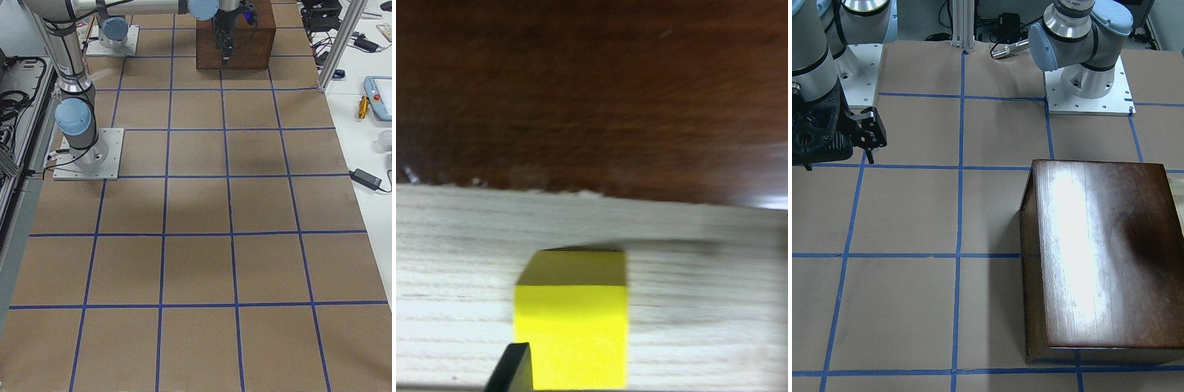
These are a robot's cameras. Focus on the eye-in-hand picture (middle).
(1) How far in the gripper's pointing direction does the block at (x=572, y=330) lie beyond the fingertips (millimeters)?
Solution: Something like 28 mm.
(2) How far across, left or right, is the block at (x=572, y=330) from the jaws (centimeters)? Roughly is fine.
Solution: Just about 4 cm to the left.
